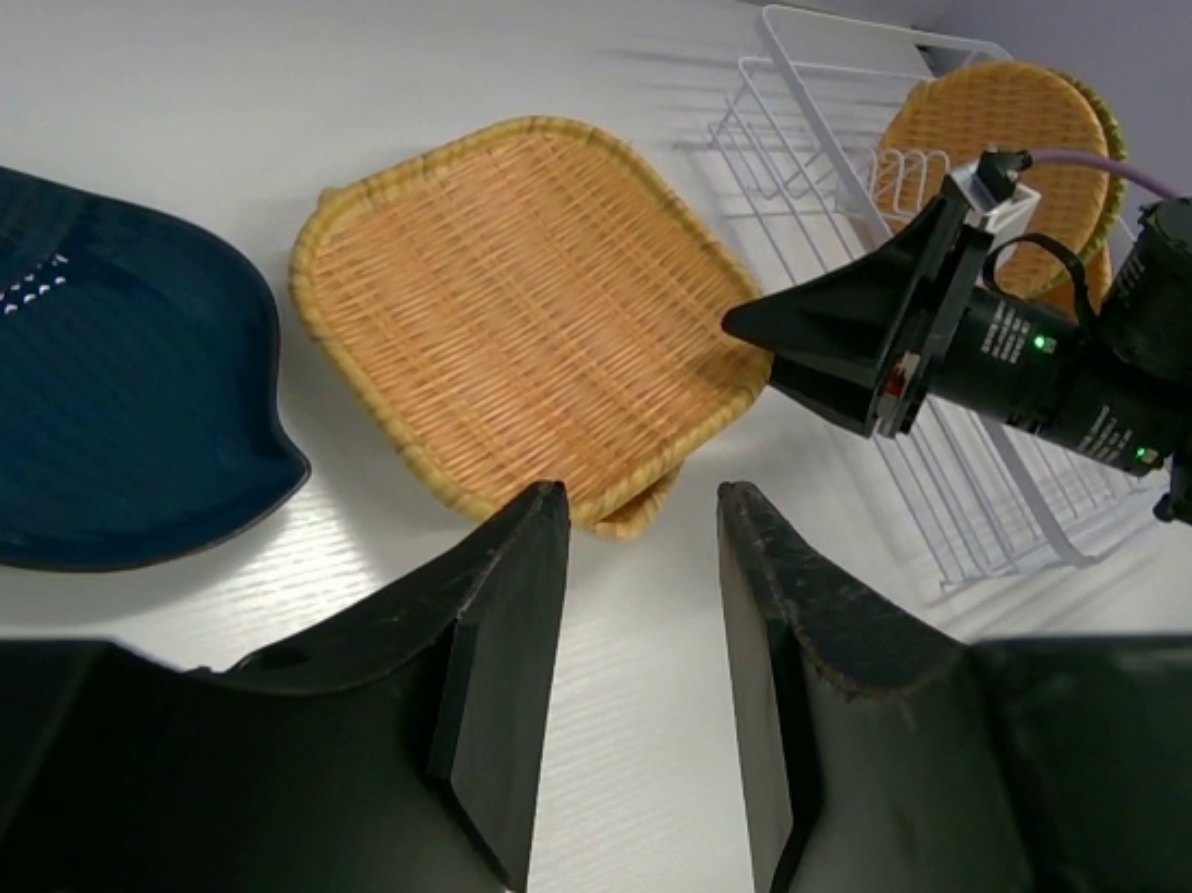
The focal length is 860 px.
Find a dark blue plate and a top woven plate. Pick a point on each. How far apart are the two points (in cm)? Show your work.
Dark blue plate: at (127, 434), depth ≈ 33.4 cm
Top woven plate: at (519, 297), depth ≈ 41.2 cm
Difference in the image plane ≈ 15.5 cm
Depth difference = 41.2 - 33.4 = 7.8 cm
Distance = √(difference in the image plane² + depth difference²) = √(15.5² + 7.8²) = 17.4 cm
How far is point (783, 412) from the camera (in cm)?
54.9
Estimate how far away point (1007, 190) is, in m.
0.395
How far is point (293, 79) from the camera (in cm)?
48.1
